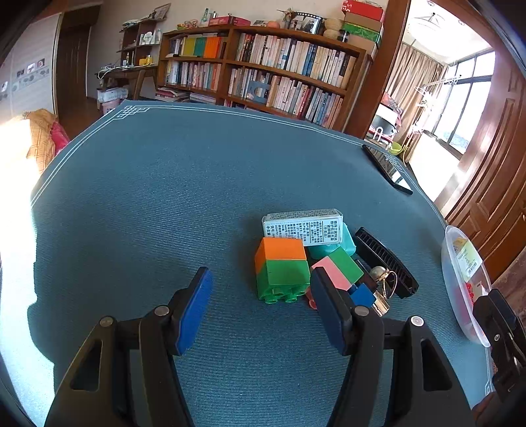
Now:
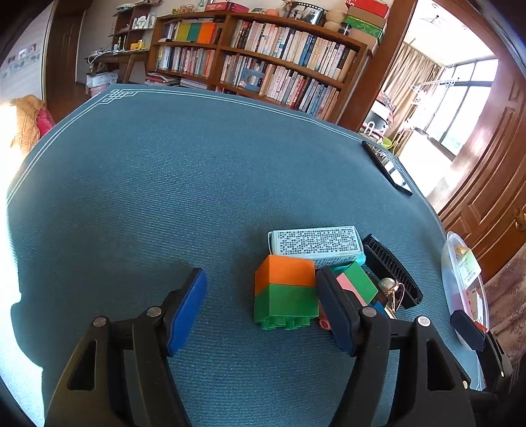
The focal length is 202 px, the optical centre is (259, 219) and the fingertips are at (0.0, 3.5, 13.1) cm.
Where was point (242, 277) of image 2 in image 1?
[242, 259]
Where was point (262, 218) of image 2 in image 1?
[260, 213]
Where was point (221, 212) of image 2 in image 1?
[223, 209]
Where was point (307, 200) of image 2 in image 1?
[302, 198]
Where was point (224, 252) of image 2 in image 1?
[225, 241]
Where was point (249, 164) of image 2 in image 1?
[249, 169]
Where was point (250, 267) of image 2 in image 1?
[249, 250]
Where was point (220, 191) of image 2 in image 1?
[223, 192]
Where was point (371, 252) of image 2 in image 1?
[362, 243]
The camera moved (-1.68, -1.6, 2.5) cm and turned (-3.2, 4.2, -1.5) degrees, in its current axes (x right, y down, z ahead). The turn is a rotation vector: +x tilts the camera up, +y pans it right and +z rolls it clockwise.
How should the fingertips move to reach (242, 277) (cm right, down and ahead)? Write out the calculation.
In image 1: (242, 259)
Lens distortion: small
Without the rotation = (242, 259) rotated by (3.2, -4.2, 1.5) degrees = (226, 247)
Shift in y = 247 - 277 = -30 px
Pixels from centre = 247 - 219 = 28 px
Depth = (focal length * move down - pixels from centre * move ahead) / shift = (202 * (-1.6) - 28 * 2.5) / (-30) = (-323.2 - 70) / (-30) = -393.2 / (-30) = 13.1 cm
Right of the camera ≈ -1.2 cm
Down from the camera ≈ 3.9 cm
From the fingertips = (right, down, depth) - fingertips = (-1.2, 3.9, 13.1) - (0.0, 3.5, 13.1) = (-1.2, 0.4, 0.0) cm
Between the fingers? yes
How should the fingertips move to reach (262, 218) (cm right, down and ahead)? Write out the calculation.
In image 1: (260, 213)
Lens distortion: small
Without the rotation = (260, 213) rotated by (3.2, -4.2, 1.5) degrees = (245, 201)
Shift in x = 245 - 262 = -17 px
Pixels from centre = 245 - 259 = -14 px
Depth = (focal length * move right - pixels from centre * move ahead) / shift = (202 * (-1.68) - (-14) * 2.5) / (-17) = (-339.36 - (-35)) / (-17) = -304.36 / (-17) = 17.9 cm
Right of the camera = (x - centre x) * depth / focal length = (262 - 259) * 17.9 / 202 = 0.3 cm
Down from the camera = (y - centre y) * depth / focal length = (218 - 219) * 17.9 / 202 = -0.1 cm
From the fingertips = (right, down, depth) - fingertips = (0.3, -0.1, 17.9) - (0.0, 3.5, 13.1) = (0.3, -3.6, 4.8) cm
Between the fingers? no
